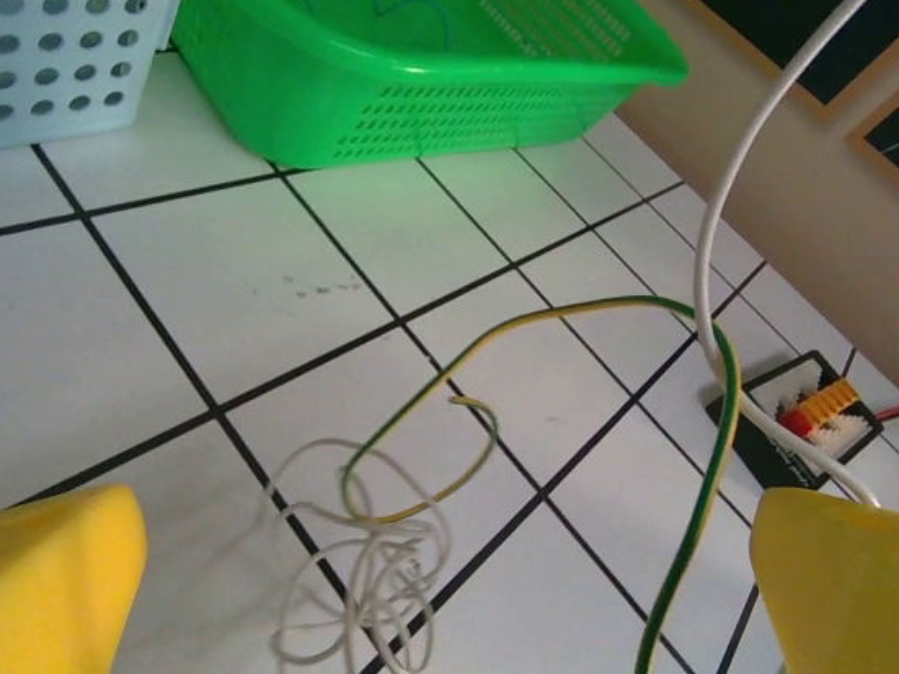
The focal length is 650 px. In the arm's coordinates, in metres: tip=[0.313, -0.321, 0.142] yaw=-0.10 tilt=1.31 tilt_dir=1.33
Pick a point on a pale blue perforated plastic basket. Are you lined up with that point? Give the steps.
Pale blue perforated plastic basket: pixel (41, 22)
Spot straight below the gripper: below the picture
Gap right in the picture ≈ -0.125 m
Gap up in the picture ≈ 0.178 m
Picture right, in the arm's axes = (cos(yaw), sin(yaw)) = (cos(-0.10), sin(-0.10)) = (0.995, -0.100)
Picture up, in the arm's axes = (-sin(yaw), cos(yaw)) = (0.100, 0.995)
Move = gap right × picture right + gap up × picture up = -0.125 × (0.995, -0.100) + 0.178 × (0.100, 0.995) = (-0.107, 0.190) m
Goal = tip + move = (0.313, -0.321) + (-0.107, 0.190) = (0.206, -0.131) m
Distance to move = √((-0.107)² + 0.190²) = 0.218 m
Lined up (within 0.02 m)? 0.218 ≥ 0.02, so no
